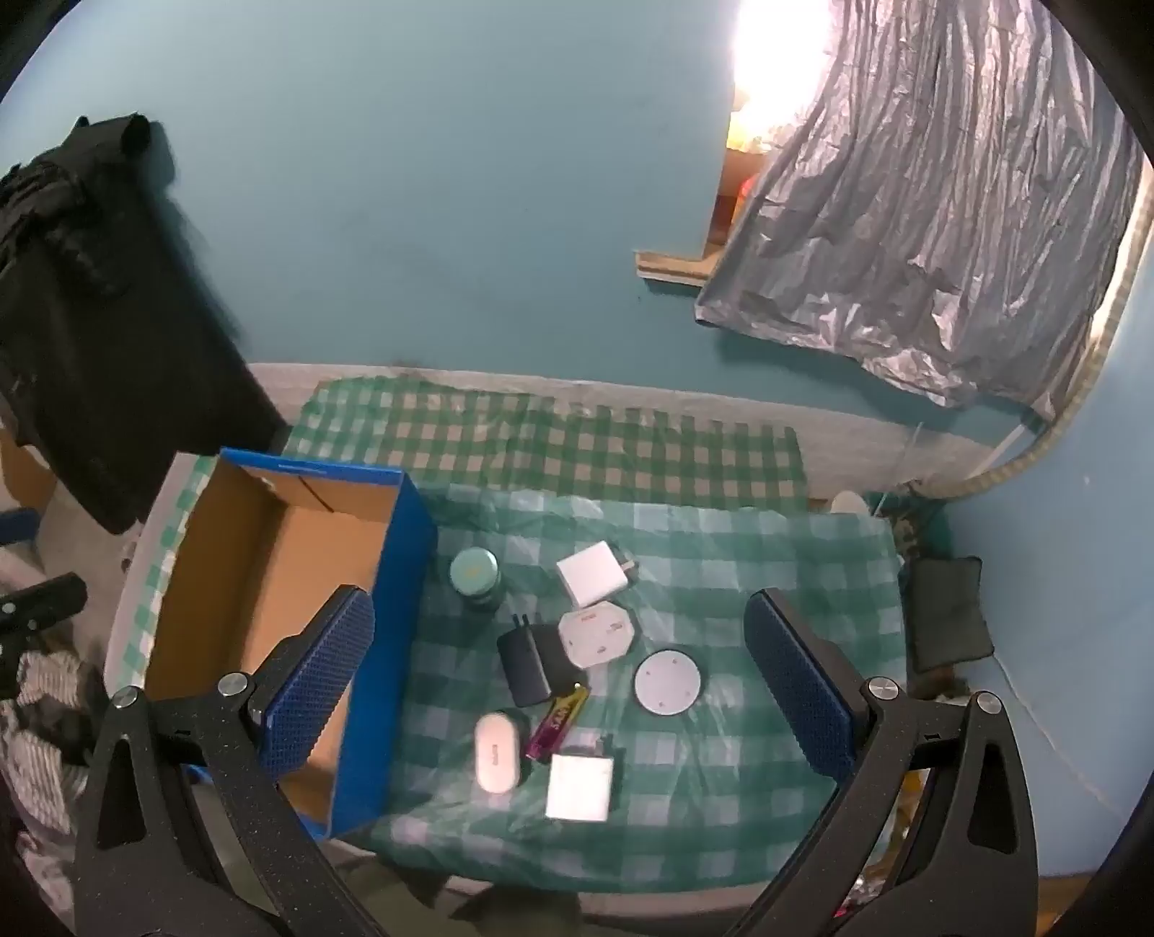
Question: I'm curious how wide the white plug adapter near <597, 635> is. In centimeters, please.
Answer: 6 centimeters

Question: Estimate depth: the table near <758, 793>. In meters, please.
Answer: 0.29 meters

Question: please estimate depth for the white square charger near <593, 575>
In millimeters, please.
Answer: 388 millimeters

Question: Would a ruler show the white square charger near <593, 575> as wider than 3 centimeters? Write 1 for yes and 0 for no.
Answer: 1

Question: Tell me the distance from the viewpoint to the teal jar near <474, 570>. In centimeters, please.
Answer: 36 centimeters

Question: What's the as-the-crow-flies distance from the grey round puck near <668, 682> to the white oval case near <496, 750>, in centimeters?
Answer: 15 centimeters

